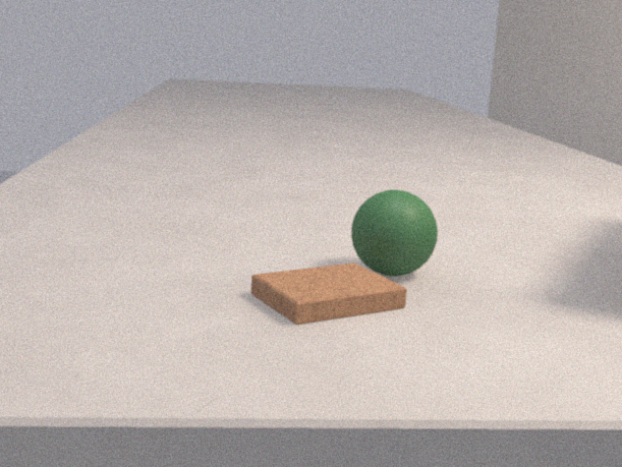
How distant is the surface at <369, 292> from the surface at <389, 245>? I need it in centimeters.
about 4.3 cm
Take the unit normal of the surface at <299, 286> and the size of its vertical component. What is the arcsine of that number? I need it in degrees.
about 90°
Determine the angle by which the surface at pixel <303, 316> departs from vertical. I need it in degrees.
about 0°
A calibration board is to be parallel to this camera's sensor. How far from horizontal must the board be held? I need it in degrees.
about 76°
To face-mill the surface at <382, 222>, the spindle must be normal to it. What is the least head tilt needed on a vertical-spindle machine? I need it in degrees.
about 65°
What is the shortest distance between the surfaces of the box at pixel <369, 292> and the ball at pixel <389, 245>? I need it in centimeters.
about 0.7 cm
